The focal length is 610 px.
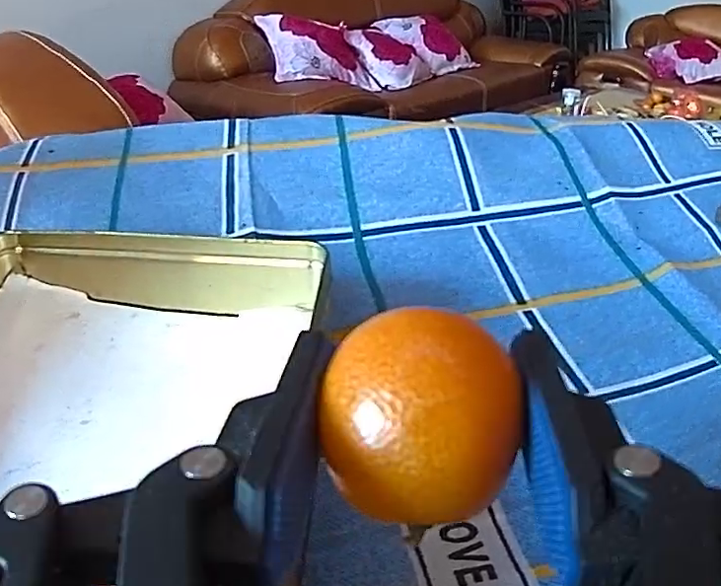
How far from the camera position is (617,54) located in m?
3.02

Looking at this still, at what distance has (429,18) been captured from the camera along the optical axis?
294.4 centimetres

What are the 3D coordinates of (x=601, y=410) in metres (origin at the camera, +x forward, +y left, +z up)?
(0.091, -0.038, -0.020)

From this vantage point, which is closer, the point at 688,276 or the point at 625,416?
the point at 625,416

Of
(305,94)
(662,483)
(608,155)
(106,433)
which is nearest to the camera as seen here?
(662,483)

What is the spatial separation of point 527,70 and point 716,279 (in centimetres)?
295.8

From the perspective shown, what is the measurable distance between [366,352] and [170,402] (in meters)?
0.18

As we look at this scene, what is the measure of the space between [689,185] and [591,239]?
0.11 meters

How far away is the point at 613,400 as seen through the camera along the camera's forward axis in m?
0.25

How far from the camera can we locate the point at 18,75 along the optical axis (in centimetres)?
109.1

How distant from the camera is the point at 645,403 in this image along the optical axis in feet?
0.80

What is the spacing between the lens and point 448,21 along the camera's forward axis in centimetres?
319.5

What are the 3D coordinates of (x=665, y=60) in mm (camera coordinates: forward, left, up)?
(2833, -1677, 1243)

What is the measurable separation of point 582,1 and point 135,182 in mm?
3833

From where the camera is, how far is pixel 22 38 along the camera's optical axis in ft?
3.88

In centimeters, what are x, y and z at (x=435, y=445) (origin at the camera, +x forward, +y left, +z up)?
(9.2, -1.1, -2.4)

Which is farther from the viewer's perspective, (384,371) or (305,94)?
(305,94)

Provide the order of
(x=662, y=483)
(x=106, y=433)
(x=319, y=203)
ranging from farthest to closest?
(x=319, y=203), (x=106, y=433), (x=662, y=483)

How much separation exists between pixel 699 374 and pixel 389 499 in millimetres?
227

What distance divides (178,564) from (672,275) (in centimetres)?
32.8

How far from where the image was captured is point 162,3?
7.719 feet

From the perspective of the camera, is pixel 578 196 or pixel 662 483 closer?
pixel 662 483

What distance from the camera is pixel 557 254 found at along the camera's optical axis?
350mm
